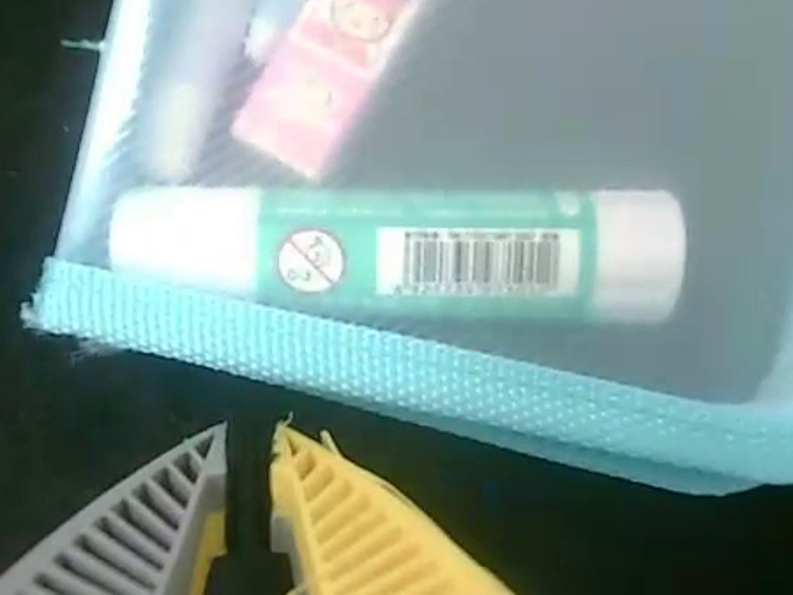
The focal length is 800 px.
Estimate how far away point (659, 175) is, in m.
0.134
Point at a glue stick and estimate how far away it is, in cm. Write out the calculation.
Position in the image: (422, 253)
Opposite edges: (110, 252), (684, 257)
Span in the image = sqrt((684 - 110)^2 + (257 - 252)^2) = 574 px
Real span ≈ 8.8 cm
Distance from the camera = focal length * real span / span in the image = 800 * 8.8 / 574 = 12.3 cm
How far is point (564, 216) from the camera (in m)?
0.123
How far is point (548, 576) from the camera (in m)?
0.137
